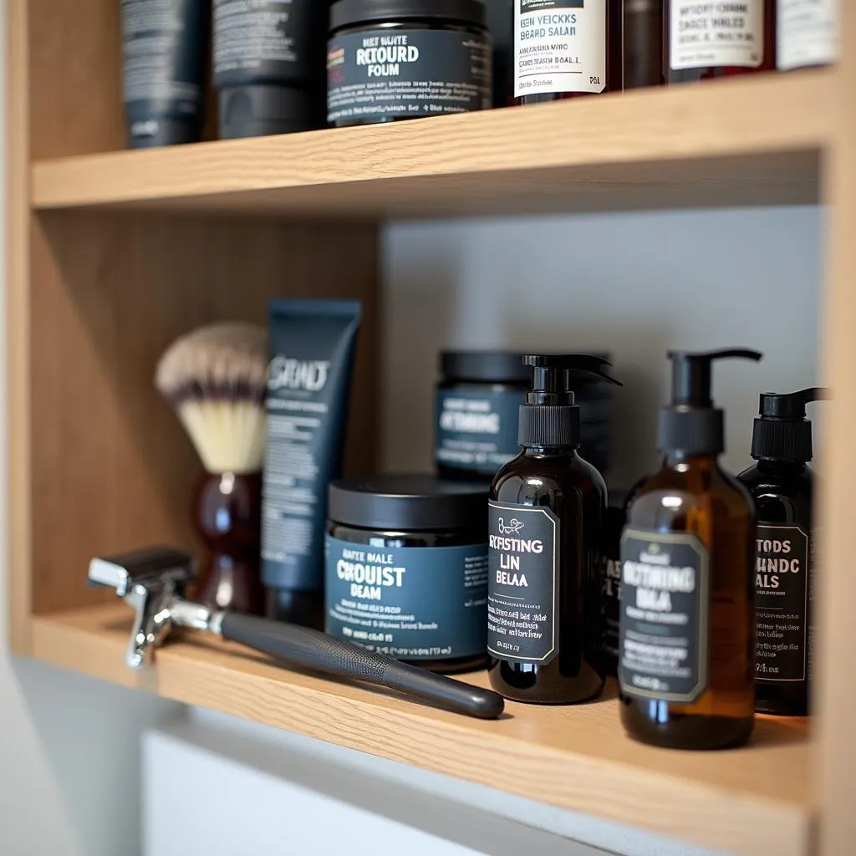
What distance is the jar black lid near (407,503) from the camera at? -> 68.5 cm.
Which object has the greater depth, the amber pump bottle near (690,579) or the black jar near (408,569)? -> The black jar.
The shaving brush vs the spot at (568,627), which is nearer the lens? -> The spot at (568,627).
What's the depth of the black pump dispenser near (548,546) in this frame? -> 64.1 cm.
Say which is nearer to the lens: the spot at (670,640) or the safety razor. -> The spot at (670,640).
